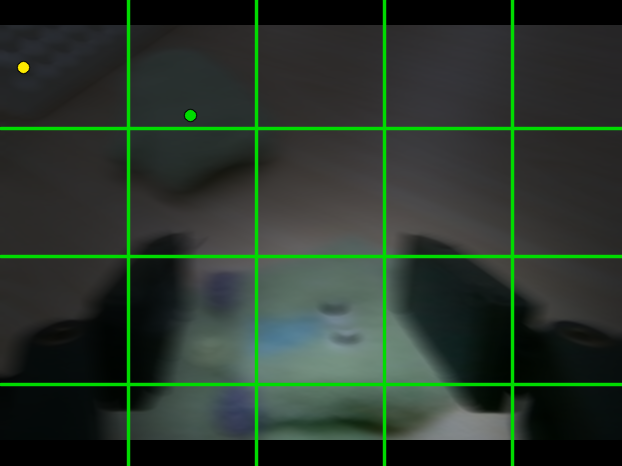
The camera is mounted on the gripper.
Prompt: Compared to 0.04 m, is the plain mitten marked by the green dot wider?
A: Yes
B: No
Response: A

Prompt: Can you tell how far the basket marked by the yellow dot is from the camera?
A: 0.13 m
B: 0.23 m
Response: B

